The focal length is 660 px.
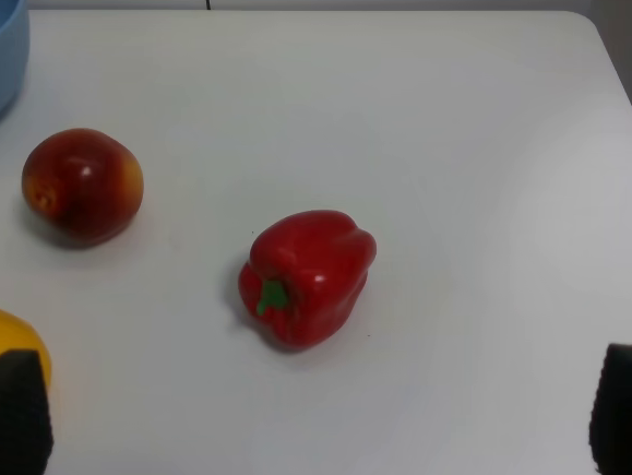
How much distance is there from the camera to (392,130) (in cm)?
55.7

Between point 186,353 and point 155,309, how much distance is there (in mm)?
40

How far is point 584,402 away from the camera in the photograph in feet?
1.321

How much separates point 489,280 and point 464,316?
0.121 ft

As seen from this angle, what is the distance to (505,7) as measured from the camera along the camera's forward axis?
68.1 cm

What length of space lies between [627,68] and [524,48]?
198mm

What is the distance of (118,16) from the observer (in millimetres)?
654

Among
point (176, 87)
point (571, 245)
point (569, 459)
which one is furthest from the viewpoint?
point (176, 87)

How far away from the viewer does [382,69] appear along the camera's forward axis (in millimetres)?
609

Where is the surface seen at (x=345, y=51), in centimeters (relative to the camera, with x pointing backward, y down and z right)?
(-62.5, -17.6, 2.8)

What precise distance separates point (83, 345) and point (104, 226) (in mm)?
80

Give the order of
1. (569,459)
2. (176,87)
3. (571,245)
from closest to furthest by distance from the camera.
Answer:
1. (569,459)
2. (571,245)
3. (176,87)

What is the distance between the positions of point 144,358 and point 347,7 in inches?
16.71

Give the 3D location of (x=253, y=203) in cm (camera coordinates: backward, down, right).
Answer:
(-50.0, -2.6, -4.8)

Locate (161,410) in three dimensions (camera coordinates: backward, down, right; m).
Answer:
(-0.393, 0.103, -0.092)

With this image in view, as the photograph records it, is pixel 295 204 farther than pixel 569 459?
Yes

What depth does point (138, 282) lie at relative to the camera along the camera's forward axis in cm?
45.1

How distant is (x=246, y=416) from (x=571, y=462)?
0.616 feet

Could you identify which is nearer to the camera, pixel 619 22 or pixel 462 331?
pixel 462 331

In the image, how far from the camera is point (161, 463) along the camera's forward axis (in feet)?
1.224

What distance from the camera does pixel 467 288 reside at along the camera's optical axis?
0.454m

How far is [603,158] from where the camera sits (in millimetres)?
537
